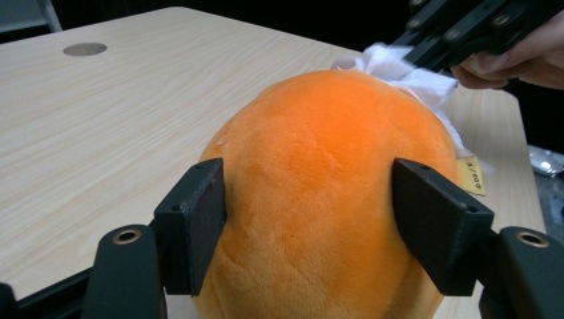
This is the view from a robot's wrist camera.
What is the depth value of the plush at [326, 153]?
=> 9.1 centimetres
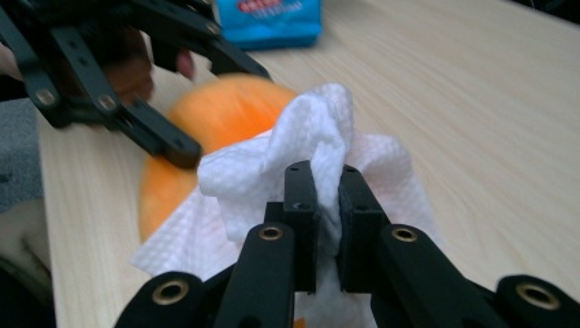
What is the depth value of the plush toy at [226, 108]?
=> 13.7 centimetres
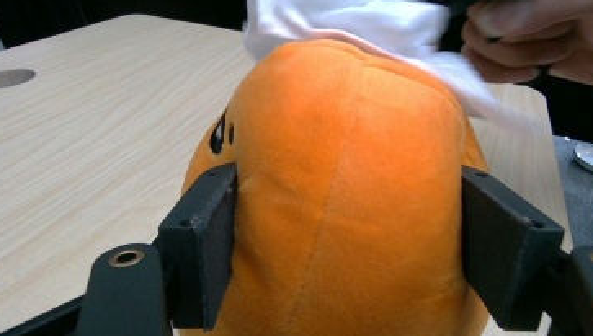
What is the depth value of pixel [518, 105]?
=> 34.9 centimetres
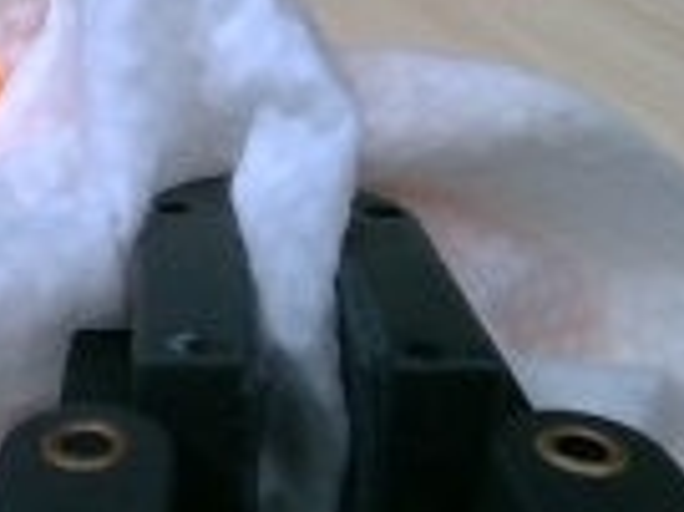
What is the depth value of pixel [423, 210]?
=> 10.9 centimetres
